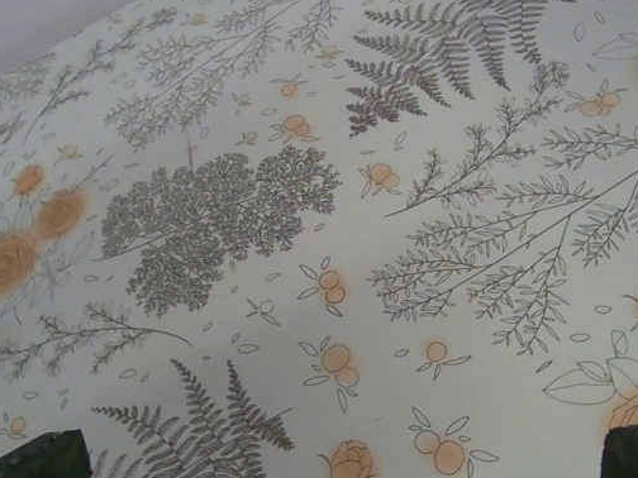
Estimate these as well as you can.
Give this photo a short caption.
Grey and orange botanical print
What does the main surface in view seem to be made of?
Probably cloth or thin vinyl
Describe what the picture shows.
A pale surface printed with grey ferns and leafy sprigs, orange berries and flowers fills the view, with dark gripper tips at the two bottom corners.
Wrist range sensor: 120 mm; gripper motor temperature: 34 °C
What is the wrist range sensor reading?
The wrist range sensor reads 120 mm.
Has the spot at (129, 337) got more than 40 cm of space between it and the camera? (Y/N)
N
